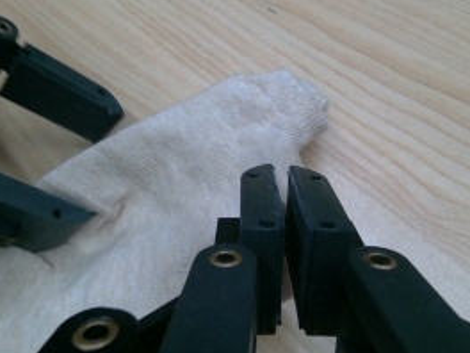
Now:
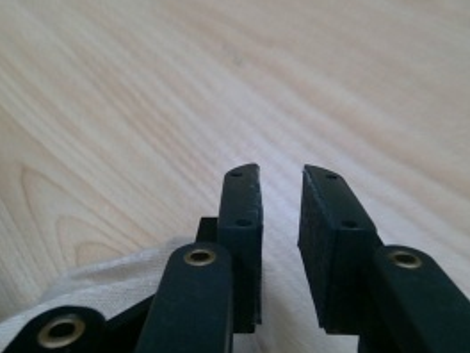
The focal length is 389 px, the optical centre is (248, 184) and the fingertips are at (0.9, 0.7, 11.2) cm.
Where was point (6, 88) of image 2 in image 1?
[64, 35]
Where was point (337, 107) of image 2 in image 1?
[363, 43]
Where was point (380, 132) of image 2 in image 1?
[403, 62]
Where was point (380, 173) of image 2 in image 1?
[406, 93]
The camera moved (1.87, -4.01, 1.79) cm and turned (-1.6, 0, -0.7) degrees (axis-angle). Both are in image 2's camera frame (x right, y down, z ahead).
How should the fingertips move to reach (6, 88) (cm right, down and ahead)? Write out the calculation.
Match in image 1: (64, 35)
Lens distortion: small
Corrected for the turn = (64, 35) rotated by (1.6, 0, 0.7) degrees = (64, 20)
Parallax in y = 20 - 88 = -68 px
Pixels from centre = 20 - 184 = -164 px
Depth = (focal length × move down - pixels from centre × move ahead) / parallax = (389 × (-4.01) - (-164) × 1.79) / (-68) = (-1559.89 - (-293.56)) / (-68) = -1266.33 / (-68) = 18.6 cm
Right of the camera ≈ -11.7 cm
Down from the camera ≈ -4.7 cm
From the fingertips = (right, down, depth) - fingertips = (-11.7, -4.7, 18.6) - (0.9, 0.7, 11.2) = (-12.6, -5.4, 7.4) cm
Would the fingertips close on that exact spot? no
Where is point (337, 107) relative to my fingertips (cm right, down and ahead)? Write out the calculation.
Match in image 1: (363, 43)
Lens distortion: small
Corrected for the turn = (363, 43) rotated by (1.6, 0, 0.7) degrees = (366, 32)
Parallax in y = 32 - 107 = -75 px
Pixels from centre = 32 - 184 = -152 px
Depth = (focal length × move down - pixels from centre × move ahead) / parallax = (389 × (-4.01) - (-152) × 1.79) / (-75) = (-1559.89 - (-272.08)) / (-75) = -1287.81 / (-75) = 17.2 cm
Right of the camera = (x - centre x) × depth / focal length = (337 - 248) × 17.2 / 389 = 3.9 cm
Down from the camera = (y - centre y) × depth / focal length = (107 - 184) × 17.2 / 389 = -3.4 cm
From the fingertips = (right, down, depth) - fingertips = (3.9, -3.4, 17.2) - (0.9, 0.7, 11.2) = (3.0, -4.1, 6.0) cm
Would the fingertips close on that exact spot? no
